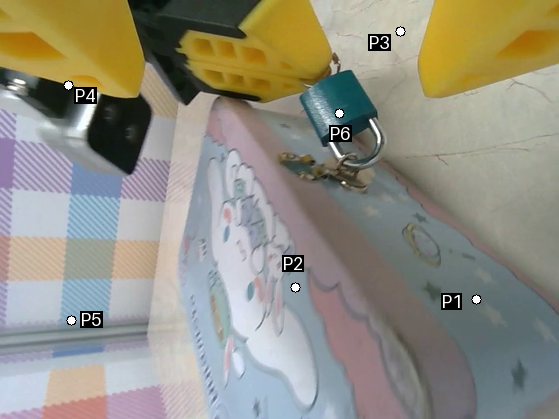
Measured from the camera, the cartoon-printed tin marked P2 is 10.4 cm away.
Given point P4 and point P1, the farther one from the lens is point P4.
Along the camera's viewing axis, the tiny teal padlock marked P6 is 13.2 cm out.
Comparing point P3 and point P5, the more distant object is point P5.
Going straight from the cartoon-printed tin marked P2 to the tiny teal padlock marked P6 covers 6.9 cm.
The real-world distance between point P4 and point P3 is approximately 16.1 cm.
